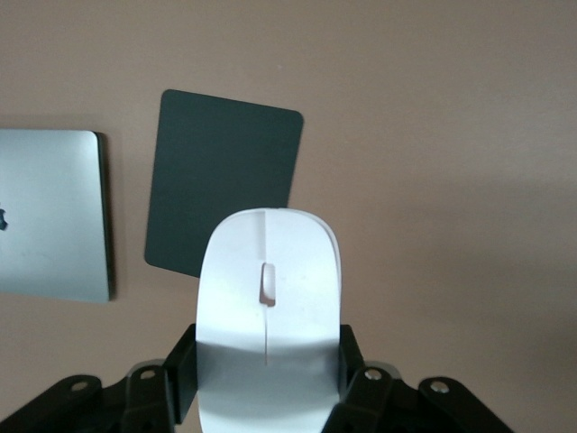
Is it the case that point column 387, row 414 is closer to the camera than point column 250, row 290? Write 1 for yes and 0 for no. 1
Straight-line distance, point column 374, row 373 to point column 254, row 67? In the real scene, point column 374, row 373 and point column 254, row 67 are separated by 0.335 m, point to point.
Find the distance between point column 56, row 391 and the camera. Looking through the camera, point column 56, row 391 is about 0.103 m away.
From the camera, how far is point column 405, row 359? The distance between the camera and point column 405, row 359 comes out to 0.393 m.
